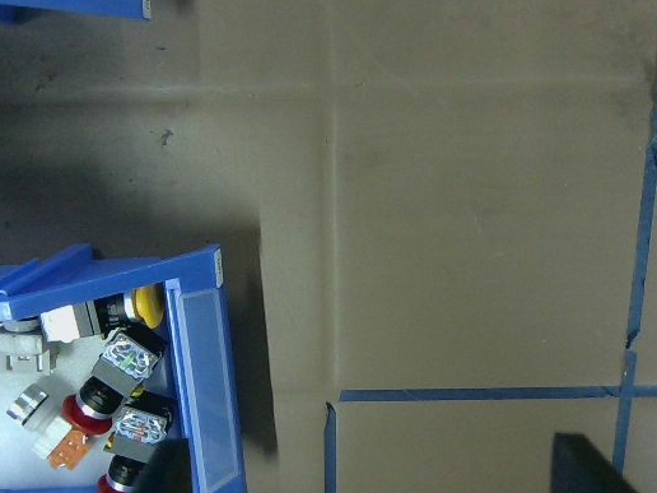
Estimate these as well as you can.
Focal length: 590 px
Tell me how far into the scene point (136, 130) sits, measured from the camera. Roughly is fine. 43 cm from the camera.
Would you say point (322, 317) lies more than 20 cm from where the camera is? yes
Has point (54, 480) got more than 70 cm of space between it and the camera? no
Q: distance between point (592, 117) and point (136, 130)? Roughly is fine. The distance is about 33 cm.
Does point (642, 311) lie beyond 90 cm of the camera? no
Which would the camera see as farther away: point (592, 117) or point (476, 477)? That would be point (476, 477).
